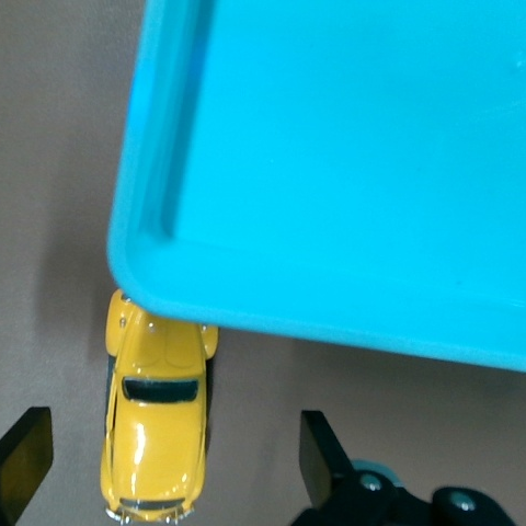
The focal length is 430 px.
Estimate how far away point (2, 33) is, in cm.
17.4
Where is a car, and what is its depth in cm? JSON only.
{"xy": [158, 424], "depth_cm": 17.2}
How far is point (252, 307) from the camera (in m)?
0.133
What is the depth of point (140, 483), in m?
0.174
